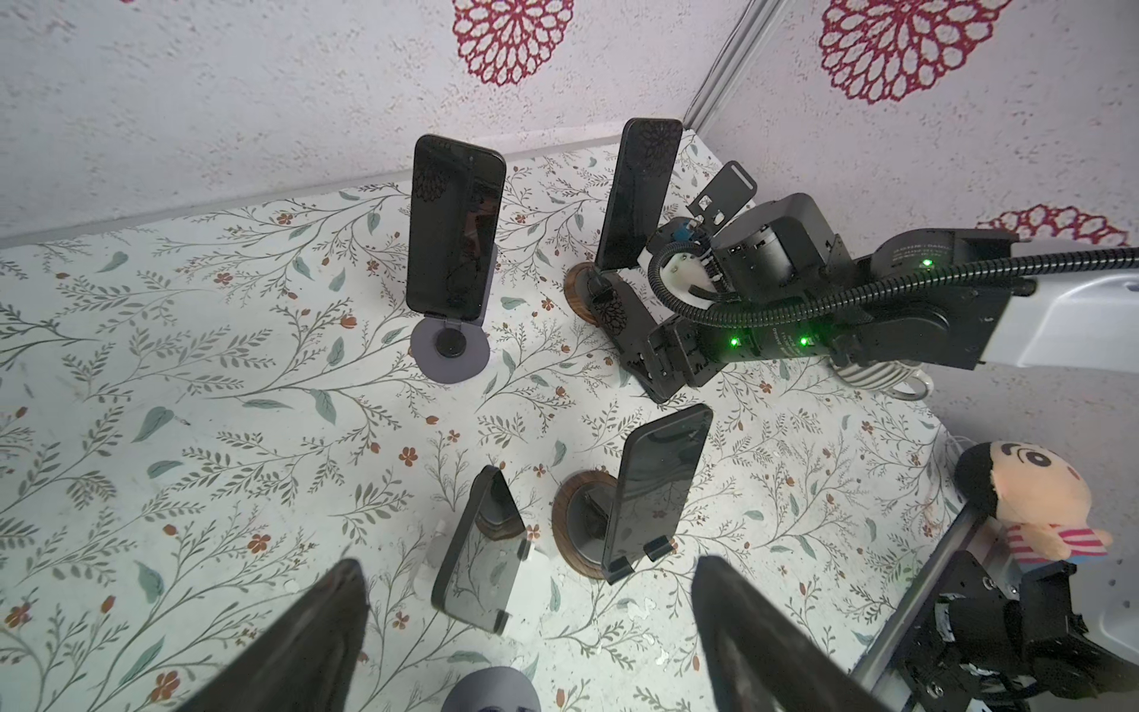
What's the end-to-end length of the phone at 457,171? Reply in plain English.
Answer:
It measures roughly 14.6cm.
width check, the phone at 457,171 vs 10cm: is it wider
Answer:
No.
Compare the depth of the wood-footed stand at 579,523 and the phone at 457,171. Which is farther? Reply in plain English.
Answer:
The wood-footed stand, by depth.
